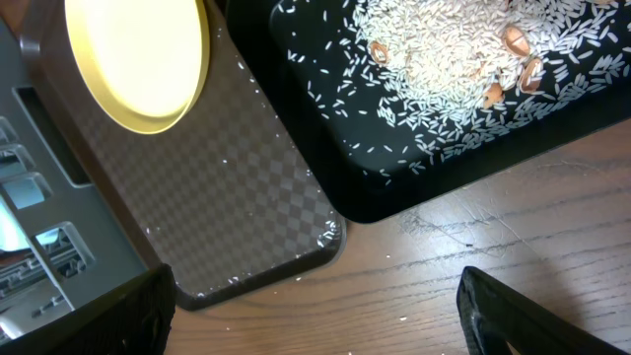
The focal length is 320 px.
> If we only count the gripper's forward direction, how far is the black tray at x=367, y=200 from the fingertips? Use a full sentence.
The gripper's remaining advance to be level with the black tray at x=367, y=200 is 5.8 inches.
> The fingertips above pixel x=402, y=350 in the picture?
Yes.
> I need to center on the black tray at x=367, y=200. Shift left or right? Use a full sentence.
Relative to the end effector, the black tray at x=367, y=200 falls on the right.
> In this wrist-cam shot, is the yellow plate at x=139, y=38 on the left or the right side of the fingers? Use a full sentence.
With the gripper as reference, the yellow plate sits to the left.
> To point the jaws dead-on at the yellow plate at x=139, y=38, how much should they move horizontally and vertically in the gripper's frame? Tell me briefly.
The gripper should go 6.8 inches left and 2.5 inches up.
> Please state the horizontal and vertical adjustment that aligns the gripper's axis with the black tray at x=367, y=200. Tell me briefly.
Shift 1.6 inches right and 1.9 inches down.
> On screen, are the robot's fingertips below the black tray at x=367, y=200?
Yes.
